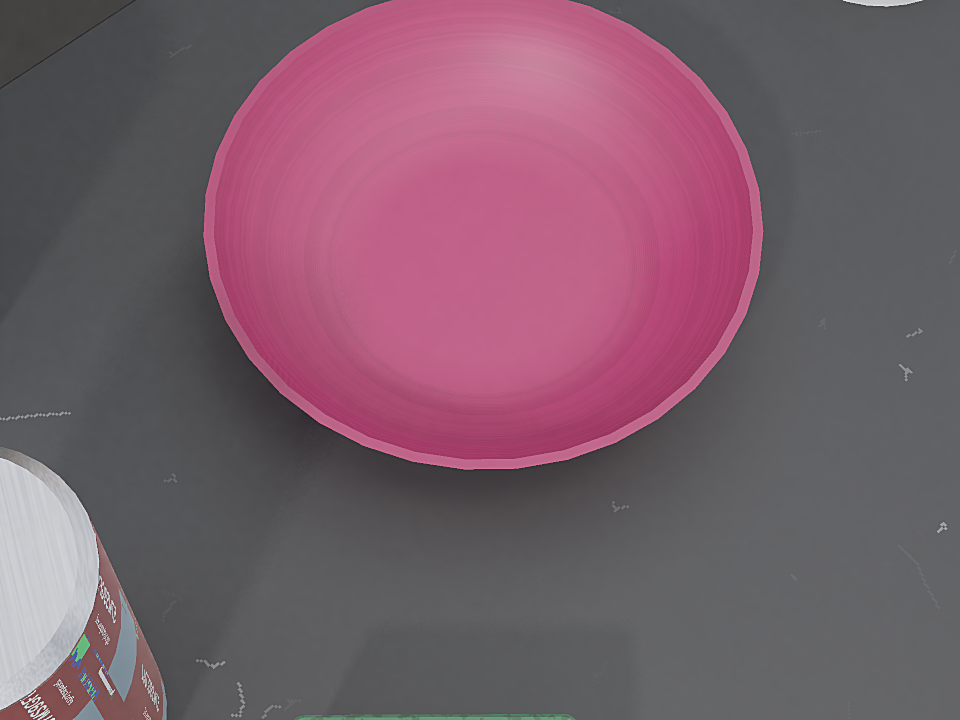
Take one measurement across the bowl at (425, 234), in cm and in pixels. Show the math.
Real size ≈ 16.5 cm
Edge pixels: (204, 234), (762, 234)
Apparent size = 762 − 204 = 558 px
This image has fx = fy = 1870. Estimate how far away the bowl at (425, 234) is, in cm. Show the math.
Distance = focal length × real size ÷ apparent size = 1870 × 16.5 ÷ 558 = 55.3 cm
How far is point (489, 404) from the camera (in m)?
0.558
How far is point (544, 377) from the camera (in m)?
0.565
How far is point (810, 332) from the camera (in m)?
0.578
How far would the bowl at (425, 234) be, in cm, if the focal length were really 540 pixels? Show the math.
Distance = focal length × real size ÷ apparent size = 540 × 16.5 ÷ 558 = 16.0 cm
